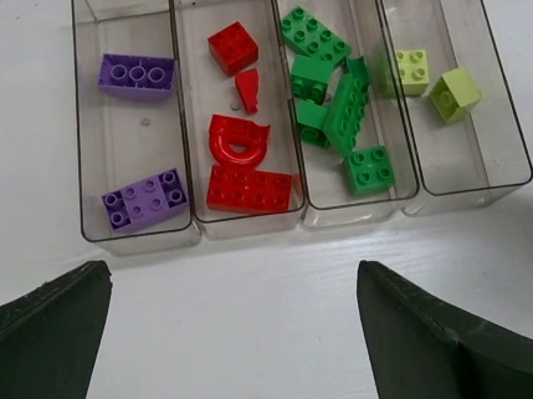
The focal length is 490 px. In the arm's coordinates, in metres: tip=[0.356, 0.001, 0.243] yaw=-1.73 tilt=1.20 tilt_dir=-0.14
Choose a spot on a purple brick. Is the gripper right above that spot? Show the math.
Purple brick: pixel (129, 77)
Where the gripper would land: (253, 331)
Offset right in the image ≈ -0.101 m
Offset up in the image ≈ 0.206 m
Image right, in the arm's axes = (cos(yaw), sin(yaw)) = (cos(-1.73), sin(-1.73)) = (-0.159, -0.987)
Image up, in the arm's axes = (-sin(yaw), cos(yaw)) = (0.987, -0.159)
Move = offset right × image right + offset up × image up = -0.101 × (-0.159, -0.987) + 0.206 × (0.987, -0.159) = (0.219, 0.067) m
New position = tip + move = (0.356, 0.001) + (0.219, 0.067) = (0.575, 0.068) m
Length of the move = √(0.219² + 0.067²) = 0.229 m
Lined up (within 0.02 m)? 0.229 ≥ 0.02, so no
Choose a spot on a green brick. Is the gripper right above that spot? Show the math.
Green brick: pixel (370, 173)
Where the gripper would land: (253, 331)
Offset right in the image ≈ 0.093 m
Offset up in the image ≈ 0.117 m
Image right, in the arm's axes = (cos(yaw), sin(yaw)) = (cos(-1.73), sin(-1.73)) = (-0.159, -0.987)
Image up, in the arm's axes = (-sin(yaw), cos(yaw)) = (0.987, -0.159)
Move = offset right × image right + offset up × image up = 0.093 × (-0.159, -0.987) + 0.117 × (0.987, -0.159) = (0.101, -0.110) m
New position = tip + move = (0.356, 0.001) + (0.101, -0.110) = (0.457, -0.109) m
Length of the move = √(0.101² + (-0.110)²) = 0.149 m
Lined up (within 0.02 m)? 0.149 ≥ 0.02, so no
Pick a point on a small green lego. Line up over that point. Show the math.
Small green lego: pixel (456, 93)
Where the gripper would land: (253, 331)
Offset right in the image ≈ 0.162 m
Offset up in the image ≈ 0.177 m
Image right, in the arm's axes = (cos(yaw), sin(yaw)) = (cos(-1.73), sin(-1.73)) = (-0.159, -0.987)
Image up, in the arm's axes = (-sin(yaw), cos(yaw)) = (0.987, -0.159)
Move = offset right × image right + offset up × image up = 0.162 × (-0.159, -0.987) + 0.177 × (0.987, -0.159) = (0.149, -0.188) m
New position = tip + move = (0.356, 0.001) + (0.149, -0.188) = (0.505, -0.187) m
Length of the move = √(0.149² + (-0.188)²) = 0.240 m
Lined up before the move (within 0.02 m)? 0.240 ≥ 0.02, so no
